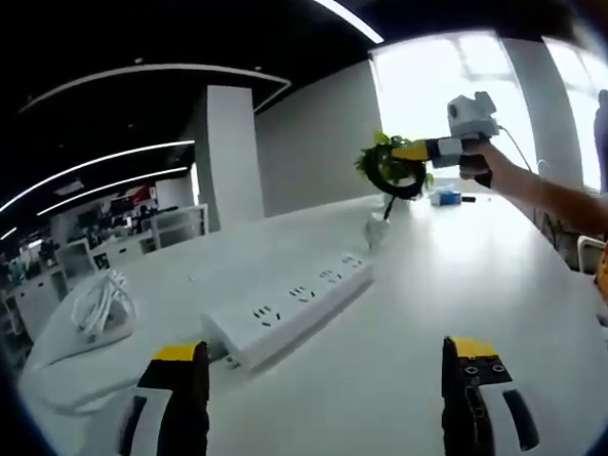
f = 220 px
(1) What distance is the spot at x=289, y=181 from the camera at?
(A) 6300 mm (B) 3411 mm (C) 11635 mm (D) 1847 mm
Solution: B
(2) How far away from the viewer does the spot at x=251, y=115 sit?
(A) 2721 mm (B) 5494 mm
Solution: A
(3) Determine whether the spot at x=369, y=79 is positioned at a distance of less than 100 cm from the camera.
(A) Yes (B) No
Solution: B
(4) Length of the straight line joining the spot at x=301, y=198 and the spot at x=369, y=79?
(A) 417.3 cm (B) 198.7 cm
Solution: B
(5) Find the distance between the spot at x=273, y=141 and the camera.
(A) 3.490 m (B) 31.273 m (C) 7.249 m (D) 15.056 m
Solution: A
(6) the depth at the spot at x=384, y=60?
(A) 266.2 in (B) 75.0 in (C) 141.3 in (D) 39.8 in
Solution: B
